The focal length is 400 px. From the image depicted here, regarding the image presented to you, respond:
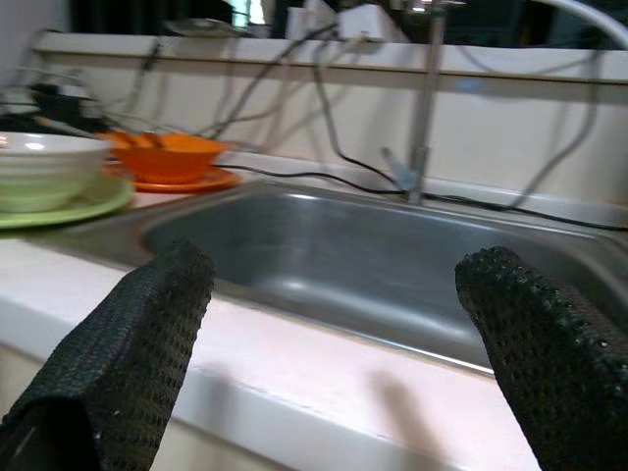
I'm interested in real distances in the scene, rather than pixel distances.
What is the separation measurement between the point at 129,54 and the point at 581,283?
35.58 inches

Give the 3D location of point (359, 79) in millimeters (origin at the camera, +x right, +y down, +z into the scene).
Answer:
(77, -262, 679)

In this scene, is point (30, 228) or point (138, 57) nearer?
point (30, 228)

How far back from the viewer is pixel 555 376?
0.067 m

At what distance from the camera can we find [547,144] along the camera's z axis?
1.948 feet

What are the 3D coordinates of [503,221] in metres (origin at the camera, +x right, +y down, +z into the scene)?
(0.271, -0.015, 0.564)

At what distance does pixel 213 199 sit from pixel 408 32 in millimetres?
404

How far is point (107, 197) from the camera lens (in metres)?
0.446

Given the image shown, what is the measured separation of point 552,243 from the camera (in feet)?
1.635

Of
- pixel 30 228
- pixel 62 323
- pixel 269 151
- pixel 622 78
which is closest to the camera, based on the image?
pixel 62 323

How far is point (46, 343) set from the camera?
0.232 meters

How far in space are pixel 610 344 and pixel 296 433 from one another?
5.70 inches

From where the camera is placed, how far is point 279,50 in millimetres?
690

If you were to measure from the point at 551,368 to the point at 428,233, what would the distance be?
53.7 cm

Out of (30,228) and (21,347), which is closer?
(21,347)

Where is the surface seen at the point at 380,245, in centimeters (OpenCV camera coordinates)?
(10.3, 2.2, 61.9)

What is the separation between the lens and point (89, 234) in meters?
0.356

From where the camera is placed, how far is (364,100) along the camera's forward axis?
2.244 ft

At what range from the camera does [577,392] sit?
63 millimetres

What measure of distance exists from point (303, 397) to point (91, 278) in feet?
0.601

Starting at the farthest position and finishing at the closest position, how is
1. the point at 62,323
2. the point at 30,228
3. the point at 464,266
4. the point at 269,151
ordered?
1. the point at 269,151
2. the point at 30,228
3. the point at 62,323
4. the point at 464,266

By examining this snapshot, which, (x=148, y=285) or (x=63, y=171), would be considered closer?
(x=148, y=285)

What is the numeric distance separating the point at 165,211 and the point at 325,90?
0.383 metres
